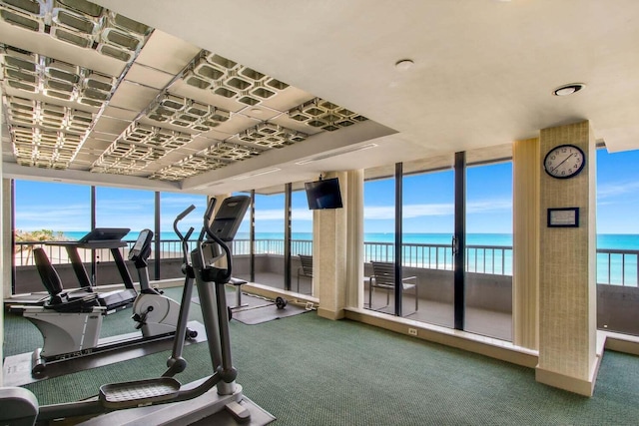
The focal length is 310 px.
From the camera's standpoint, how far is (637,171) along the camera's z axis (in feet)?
27.6

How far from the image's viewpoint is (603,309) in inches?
168

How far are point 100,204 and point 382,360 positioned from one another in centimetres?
759

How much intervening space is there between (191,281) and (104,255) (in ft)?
22.6

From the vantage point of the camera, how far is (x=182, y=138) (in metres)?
4.19

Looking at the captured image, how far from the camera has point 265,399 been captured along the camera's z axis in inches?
106

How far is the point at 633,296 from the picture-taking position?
4.06 meters

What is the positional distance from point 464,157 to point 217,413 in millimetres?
3950

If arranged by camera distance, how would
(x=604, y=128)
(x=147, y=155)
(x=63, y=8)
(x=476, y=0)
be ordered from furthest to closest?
(x=147, y=155) > (x=604, y=128) > (x=63, y=8) > (x=476, y=0)

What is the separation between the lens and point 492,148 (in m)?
4.52

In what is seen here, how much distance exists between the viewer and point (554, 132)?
116 inches

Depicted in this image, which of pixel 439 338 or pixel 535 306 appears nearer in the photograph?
pixel 535 306

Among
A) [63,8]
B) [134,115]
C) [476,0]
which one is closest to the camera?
[476,0]

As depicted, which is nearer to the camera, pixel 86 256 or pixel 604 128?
pixel 604 128

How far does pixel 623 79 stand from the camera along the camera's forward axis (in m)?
2.00

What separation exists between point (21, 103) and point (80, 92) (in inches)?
33.6

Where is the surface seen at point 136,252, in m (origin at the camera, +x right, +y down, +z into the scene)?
(-2.57, 0.56, 4.35)

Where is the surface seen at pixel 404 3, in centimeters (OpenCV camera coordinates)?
(37, -91, 135)

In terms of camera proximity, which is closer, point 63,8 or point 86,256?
point 63,8

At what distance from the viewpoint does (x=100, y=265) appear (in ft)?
25.6

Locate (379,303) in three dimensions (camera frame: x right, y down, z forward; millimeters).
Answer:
(1189, 1788, 6090)

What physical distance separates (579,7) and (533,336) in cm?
324

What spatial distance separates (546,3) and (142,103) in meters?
3.42
